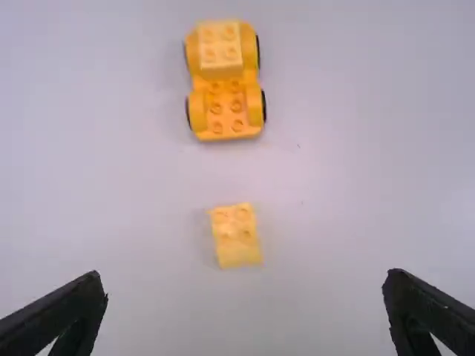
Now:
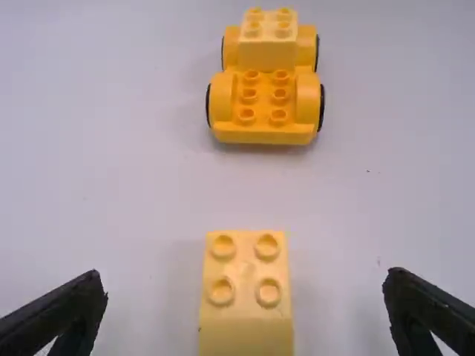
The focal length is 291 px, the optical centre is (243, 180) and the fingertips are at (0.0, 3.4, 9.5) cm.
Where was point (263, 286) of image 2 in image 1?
[243, 234]
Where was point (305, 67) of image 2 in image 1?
[251, 71]
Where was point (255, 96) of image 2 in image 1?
[220, 107]
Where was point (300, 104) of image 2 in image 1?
[250, 113]
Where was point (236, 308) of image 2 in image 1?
[232, 246]
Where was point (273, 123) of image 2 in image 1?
[235, 130]
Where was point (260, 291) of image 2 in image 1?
[242, 236]
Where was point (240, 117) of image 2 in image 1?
[213, 129]
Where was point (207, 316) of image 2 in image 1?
[220, 252]
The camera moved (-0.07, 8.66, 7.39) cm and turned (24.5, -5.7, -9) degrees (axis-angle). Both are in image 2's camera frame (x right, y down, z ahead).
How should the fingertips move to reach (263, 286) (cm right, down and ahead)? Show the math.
Match in image 1: (243, 234)
Lens distortion: small
Corrected for the turn = (243, 234) rotated by (-24.5, 5.7, 9) degrees = (254, 386)
Parallax in y = 386 - 286 = 100 px
Pixels from centre = 386 - 180 = 206 px
Depth = (focal length · move down - pixels from centre · move ahead) / parallax = (291 · 8.66 - 206 · 7.39) / 100 = (2520.06 - 1522.34) / 100 = 997.72 / 100 = 10.0 cm
Right of the camera = (x - centre x) · depth / focal length = (263 - 243) · 10.0 / 291 = 0.7 cm
Down from the camera = (y - centre y) · depth / focal length = (286 - 180) · 10.0 / 291 = 3.6 cm
Offset = (right, down, depth) - fingertips = (0.7, 3.6, 10.0) - (0.0, 3.4, 9.5) = (0.7, 0.2, 0.5) cm
Is that point where the fingertips would close? yes
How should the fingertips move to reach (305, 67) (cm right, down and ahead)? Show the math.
Match in image 1: (251, 71)
Lens distortion: small
Corrected for the turn = (251, 71) rotated by (-24.5, 5.7, 9) degrees = (286, 204)
Parallax in y = 204 - 67 = 137 px
Pixels from centre = 204 - 180 = 24 px
Depth = (focal length · move down - pixels from centre · move ahead) / parallax = (291 · 8.66 - 24 · 7.39) / 137 = (2520.06 - 177.36) / 137 = 2342.7 / 137 = 17.1 cm
Right of the camera = (x - centre x) · depth / focal length = (305 - 243) · 17.1 / 291 = 3.6 cm
Down from the camera = (y - centre y) · depth / focal length = (67 - 180) · 17.1 / 291 = -6.6 cm
Offset = (right, down, depth) - fingertips = (3.6, -6.6, 17.1) - (0.0, 3.4, 9.5) = (3.6, -10.0, 7.6) cm
Is that point where the fingertips would close? no
